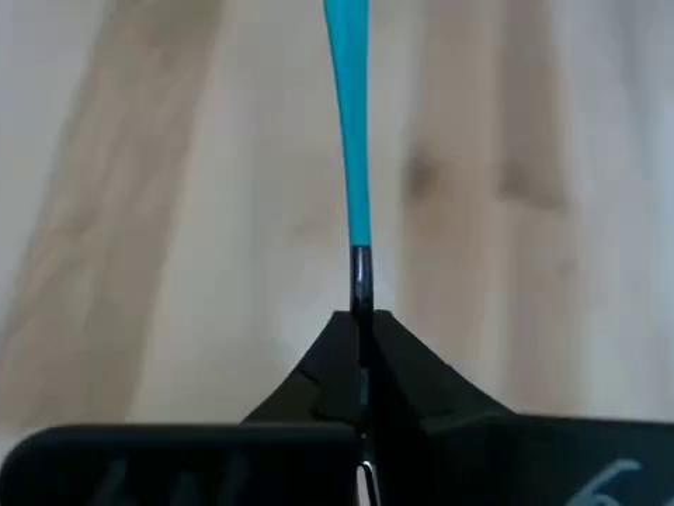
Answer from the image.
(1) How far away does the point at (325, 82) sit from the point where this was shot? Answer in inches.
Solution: 7.4 in
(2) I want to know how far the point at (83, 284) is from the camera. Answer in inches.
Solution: 5.7 in
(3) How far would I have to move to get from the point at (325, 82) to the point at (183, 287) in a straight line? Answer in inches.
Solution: 4.0 in
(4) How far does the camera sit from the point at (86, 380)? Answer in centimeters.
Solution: 13.9 cm
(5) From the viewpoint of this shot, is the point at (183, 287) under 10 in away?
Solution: yes
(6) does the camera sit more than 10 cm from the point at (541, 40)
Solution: yes
